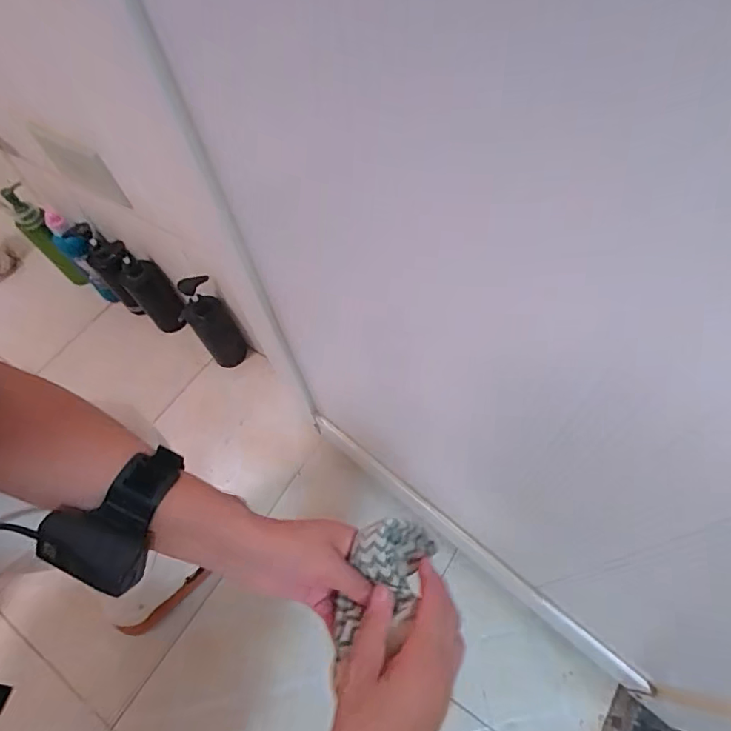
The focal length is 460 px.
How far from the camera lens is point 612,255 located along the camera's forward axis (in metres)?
0.356

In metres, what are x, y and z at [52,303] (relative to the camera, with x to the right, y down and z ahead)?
(-0.760, -0.151, 1.146)

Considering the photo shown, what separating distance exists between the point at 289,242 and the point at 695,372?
0.381m

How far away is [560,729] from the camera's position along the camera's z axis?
0.622 metres

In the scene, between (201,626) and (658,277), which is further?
(201,626)

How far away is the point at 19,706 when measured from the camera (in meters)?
0.688

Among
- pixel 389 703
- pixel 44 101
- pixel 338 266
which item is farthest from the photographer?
pixel 44 101

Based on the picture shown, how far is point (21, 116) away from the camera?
0.714 meters

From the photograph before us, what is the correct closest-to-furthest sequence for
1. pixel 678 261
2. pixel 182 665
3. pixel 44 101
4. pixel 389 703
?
pixel 389 703 < pixel 678 261 < pixel 44 101 < pixel 182 665

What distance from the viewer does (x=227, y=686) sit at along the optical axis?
0.705 meters

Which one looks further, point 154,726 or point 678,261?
point 154,726

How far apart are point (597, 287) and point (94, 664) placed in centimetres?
87.7

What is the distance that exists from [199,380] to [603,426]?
75.8cm

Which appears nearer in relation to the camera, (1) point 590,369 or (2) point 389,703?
(2) point 389,703

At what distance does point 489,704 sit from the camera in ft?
2.129

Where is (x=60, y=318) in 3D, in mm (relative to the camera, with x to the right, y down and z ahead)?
(-748, -114, 1156)

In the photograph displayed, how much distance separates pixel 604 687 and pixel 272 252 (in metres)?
0.728

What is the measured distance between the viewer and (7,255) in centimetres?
110.0

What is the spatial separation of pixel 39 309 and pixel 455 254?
1147 mm

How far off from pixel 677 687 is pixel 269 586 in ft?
1.579

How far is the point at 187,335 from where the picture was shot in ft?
3.309

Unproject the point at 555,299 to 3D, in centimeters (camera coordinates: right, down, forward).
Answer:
(16.8, -5.8, 40.9)

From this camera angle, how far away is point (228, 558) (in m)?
0.343
